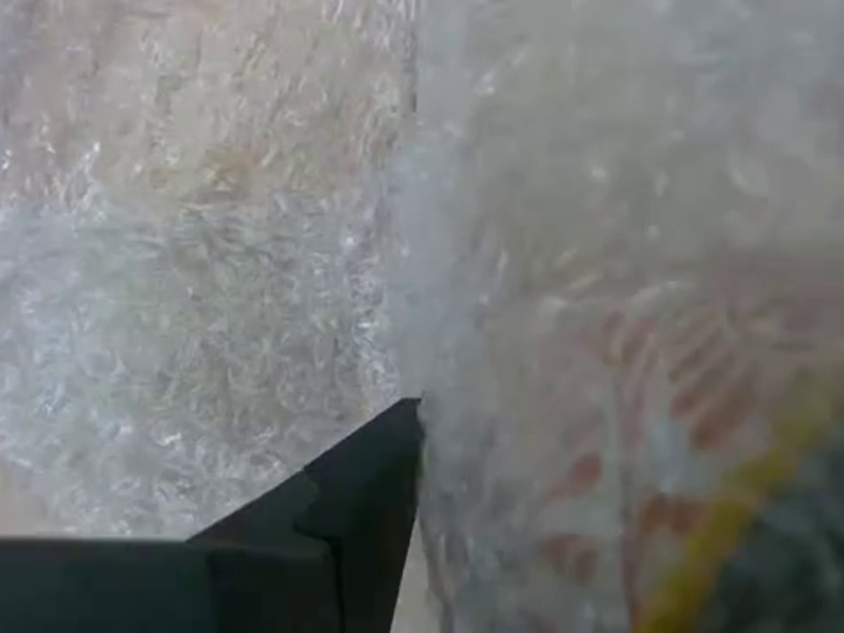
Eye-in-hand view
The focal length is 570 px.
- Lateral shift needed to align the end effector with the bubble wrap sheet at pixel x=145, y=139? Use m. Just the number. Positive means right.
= -0.079
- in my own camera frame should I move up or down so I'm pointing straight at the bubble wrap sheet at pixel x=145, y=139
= up
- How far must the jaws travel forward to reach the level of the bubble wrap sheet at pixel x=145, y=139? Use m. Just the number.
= 0.033
